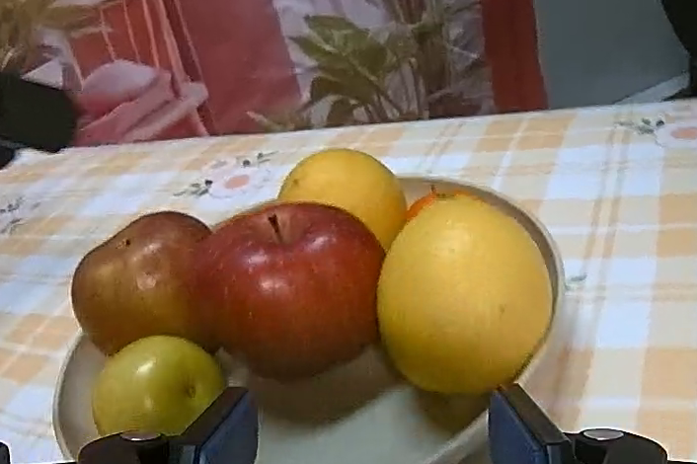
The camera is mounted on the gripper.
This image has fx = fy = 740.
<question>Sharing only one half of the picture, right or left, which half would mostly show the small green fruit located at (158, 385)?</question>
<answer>Left.</answer>
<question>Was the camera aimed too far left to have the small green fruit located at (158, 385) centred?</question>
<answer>No.</answer>
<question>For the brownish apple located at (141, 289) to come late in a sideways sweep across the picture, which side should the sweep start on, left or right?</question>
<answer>Right.</answer>
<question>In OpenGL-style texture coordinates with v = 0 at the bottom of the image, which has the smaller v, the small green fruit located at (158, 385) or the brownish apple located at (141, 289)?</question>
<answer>The small green fruit.</answer>
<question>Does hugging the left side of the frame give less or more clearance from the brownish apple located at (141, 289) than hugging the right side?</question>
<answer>Less.</answer>
